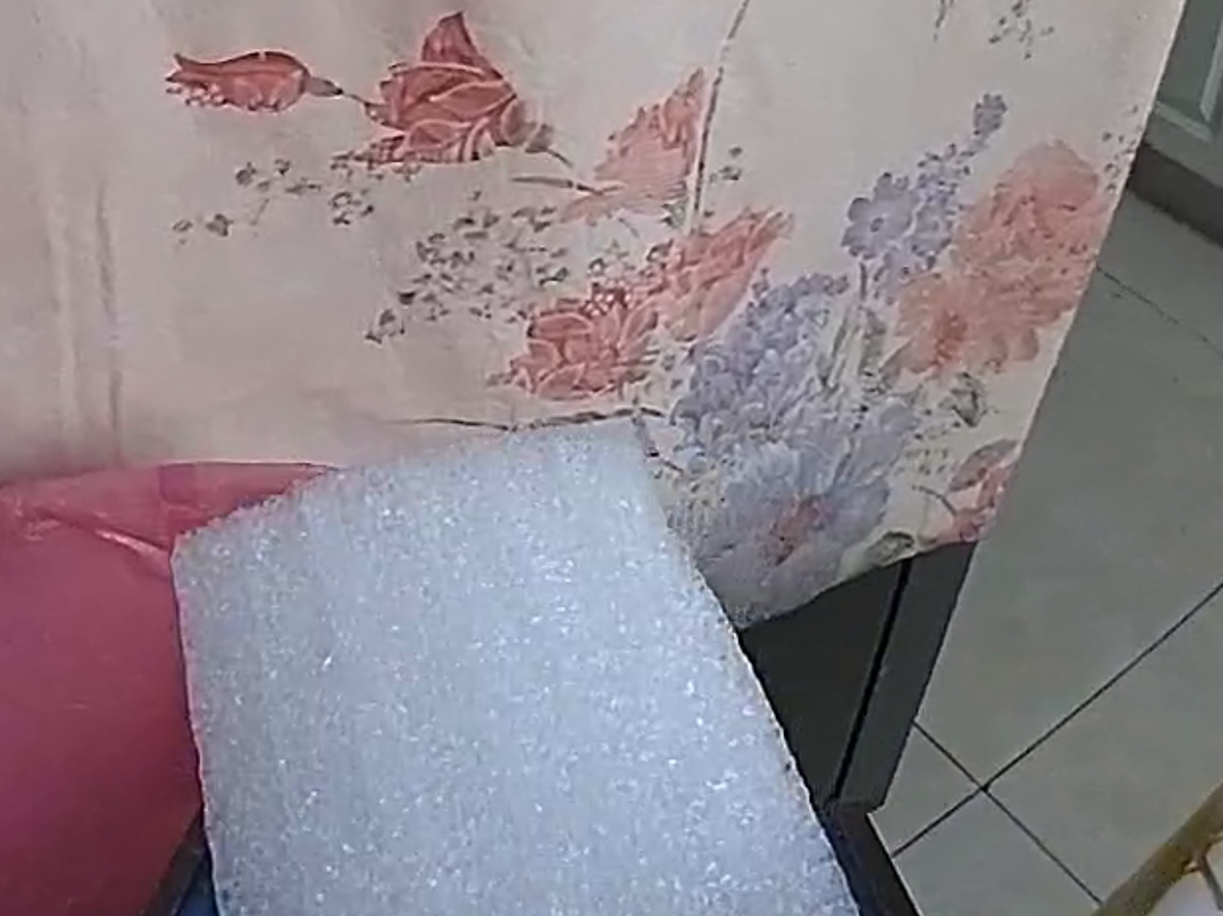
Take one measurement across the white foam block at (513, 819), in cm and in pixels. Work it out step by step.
Actual size: about 5.1 cm
Opposite edges: (220, 900), (784, 745)
Apparent size = sqrt((784 - 220)^2 + (900 - 745)^2) = 585 px
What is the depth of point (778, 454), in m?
0.477
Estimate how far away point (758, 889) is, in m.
0.096
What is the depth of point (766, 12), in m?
0.339
